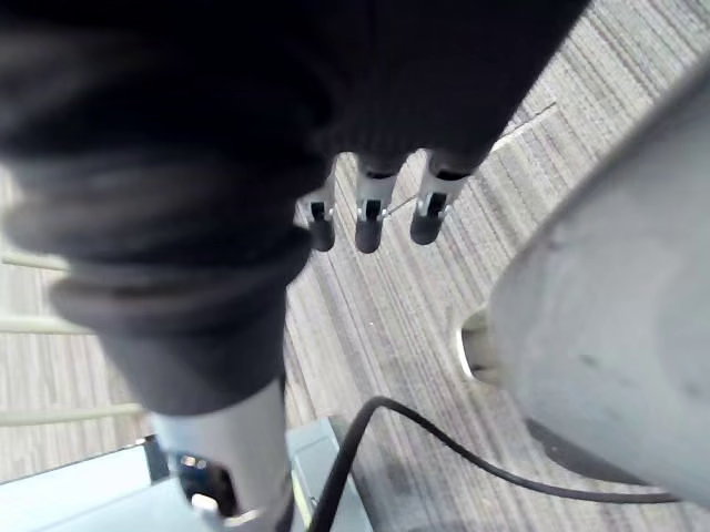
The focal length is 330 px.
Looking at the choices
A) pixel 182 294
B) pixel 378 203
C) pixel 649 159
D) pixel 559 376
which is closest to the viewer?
pixel 182 294

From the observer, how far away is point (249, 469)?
0.09m

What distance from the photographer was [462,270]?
1.567 feet

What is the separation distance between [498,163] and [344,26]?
1.567 ft

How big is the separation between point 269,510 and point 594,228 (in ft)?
0.45

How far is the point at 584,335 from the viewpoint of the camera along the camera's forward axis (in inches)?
4.62

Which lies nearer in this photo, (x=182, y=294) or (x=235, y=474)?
(x=182, y=294)

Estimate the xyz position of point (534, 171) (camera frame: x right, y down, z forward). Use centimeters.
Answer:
(24.8, -14.1, 43.8)

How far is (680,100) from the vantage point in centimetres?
12.1

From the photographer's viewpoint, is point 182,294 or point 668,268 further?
point 668,268

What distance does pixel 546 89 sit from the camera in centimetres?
43.5

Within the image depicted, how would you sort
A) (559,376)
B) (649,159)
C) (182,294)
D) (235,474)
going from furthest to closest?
(559,376) > (649,159) > (235,474) > (182,294)

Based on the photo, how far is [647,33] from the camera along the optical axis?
1.249ft

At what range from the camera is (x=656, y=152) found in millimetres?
104

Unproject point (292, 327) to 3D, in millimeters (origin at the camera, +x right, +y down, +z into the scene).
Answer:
(-99, 92, 629)

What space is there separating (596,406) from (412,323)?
0.40 metres

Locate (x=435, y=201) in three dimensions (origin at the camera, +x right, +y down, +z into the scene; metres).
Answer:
(0.044, -0.038, 0.163)

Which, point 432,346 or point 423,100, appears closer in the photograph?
point 423,100

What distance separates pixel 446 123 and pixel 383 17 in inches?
1.51

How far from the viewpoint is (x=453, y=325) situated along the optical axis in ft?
1.58

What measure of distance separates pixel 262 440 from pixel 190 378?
34mm

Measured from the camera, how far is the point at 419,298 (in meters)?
0.51

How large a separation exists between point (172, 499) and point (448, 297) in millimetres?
413
